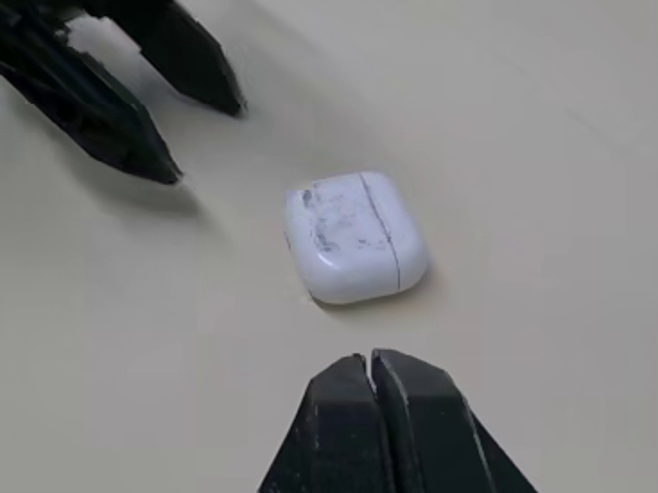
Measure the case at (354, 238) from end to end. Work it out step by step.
Physical size ≈ 4.4 cm
Opposite edges: (296, 260), (411, 217)
Size in the image = √((411 − 296)² + (260 − 217)²) = 123 px
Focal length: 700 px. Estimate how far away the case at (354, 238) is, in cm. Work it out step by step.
Depth = focal length × physical size ÷ size in the image = 700 × 4.4 ÷ 123 = 25.0 cm
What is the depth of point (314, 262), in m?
0.235
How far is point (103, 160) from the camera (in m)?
0.257
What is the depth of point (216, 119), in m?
0.296
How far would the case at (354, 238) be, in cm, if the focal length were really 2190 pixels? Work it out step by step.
Depth = focal length × physical size ÷ size in the image = 2190 × 4.4 ÷ 123 = 78.3 cm
